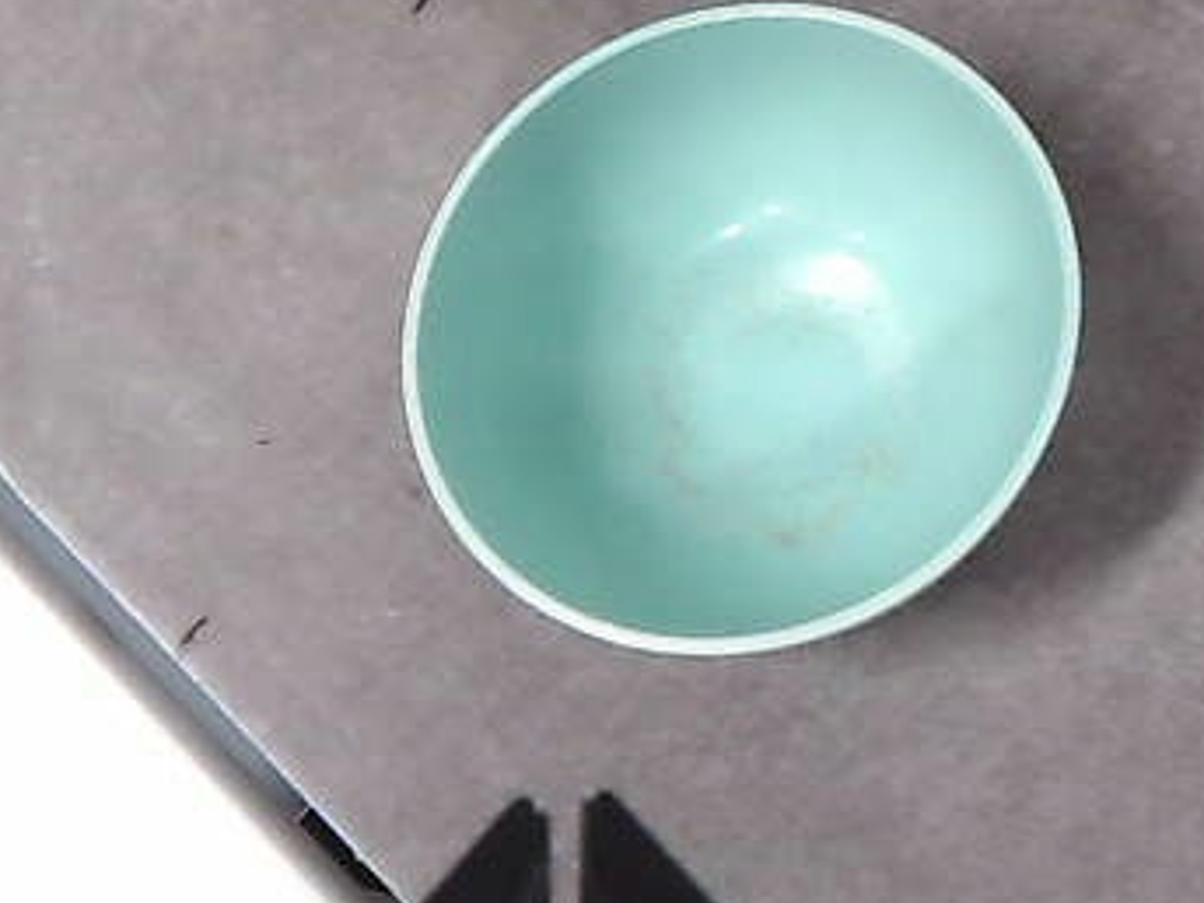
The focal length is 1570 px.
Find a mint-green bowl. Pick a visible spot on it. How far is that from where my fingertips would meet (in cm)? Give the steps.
Where the fingertips would meet: at (568, 850), depth ~ 12.3 cm
Mint-green bowl: at (743, 316), depth ~ 33.0 cm
Ahead = object depth - fingertip depth = 33.0 - 12.3 = 20.7 cm
Right of the fingertips ~ 3.8 cm
Down from the fingertips ~ -6.2 cm
Distance = sqrt(ahead**2 + right**2 + down**2) = sqrt(20.7**2 + 3.8**2 + (-6.2)**2) = 21.9 cm
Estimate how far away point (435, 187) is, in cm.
36.7
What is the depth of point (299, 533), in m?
0.355
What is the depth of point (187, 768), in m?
0.347
